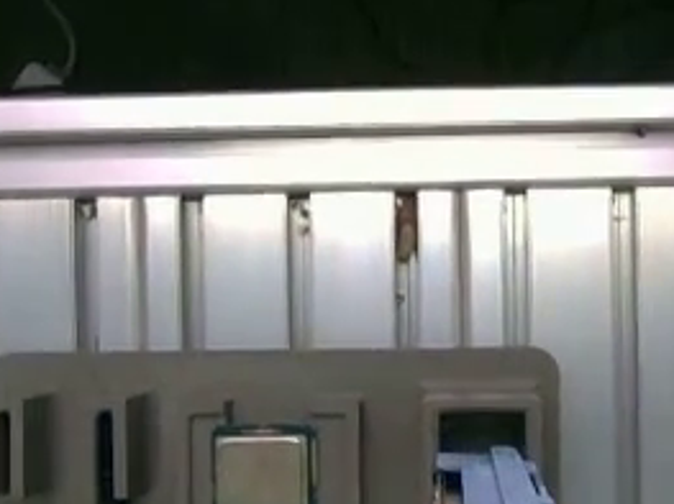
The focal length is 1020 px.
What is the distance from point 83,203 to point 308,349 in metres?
0.10

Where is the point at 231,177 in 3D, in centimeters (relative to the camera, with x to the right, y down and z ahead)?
(-3.8, -2.7, 38.4)

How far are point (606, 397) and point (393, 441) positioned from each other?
0.08 metres

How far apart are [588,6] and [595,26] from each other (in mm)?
26

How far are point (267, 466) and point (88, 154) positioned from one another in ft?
0.44

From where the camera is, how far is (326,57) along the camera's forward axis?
1.23 metres

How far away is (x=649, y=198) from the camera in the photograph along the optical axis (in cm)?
36.4

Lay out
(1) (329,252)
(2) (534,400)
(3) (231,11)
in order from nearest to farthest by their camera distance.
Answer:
(2) (534,400) < (1) (329,252) < (3) (231,11)

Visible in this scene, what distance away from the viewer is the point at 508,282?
0.37 metres

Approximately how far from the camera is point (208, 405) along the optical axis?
0.36 meters

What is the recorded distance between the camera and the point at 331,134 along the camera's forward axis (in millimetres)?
381

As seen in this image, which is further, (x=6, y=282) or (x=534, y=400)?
(x=6, y=282)

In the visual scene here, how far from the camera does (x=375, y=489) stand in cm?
36.1

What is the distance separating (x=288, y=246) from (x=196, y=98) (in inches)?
2.53

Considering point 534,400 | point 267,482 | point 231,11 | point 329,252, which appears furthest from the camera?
point 231,11

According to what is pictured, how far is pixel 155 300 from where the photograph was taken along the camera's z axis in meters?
0.38

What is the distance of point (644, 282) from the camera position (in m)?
0.36

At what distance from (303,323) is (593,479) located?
0.396 feet

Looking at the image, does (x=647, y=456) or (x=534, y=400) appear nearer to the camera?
(x=534, y=400)

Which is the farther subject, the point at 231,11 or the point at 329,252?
the point at 231,11

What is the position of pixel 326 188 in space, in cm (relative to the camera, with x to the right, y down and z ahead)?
(-0.3, -2.3, 38.1)

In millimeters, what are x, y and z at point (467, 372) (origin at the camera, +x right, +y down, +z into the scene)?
(47, 43, 360)

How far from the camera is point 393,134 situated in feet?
1.24
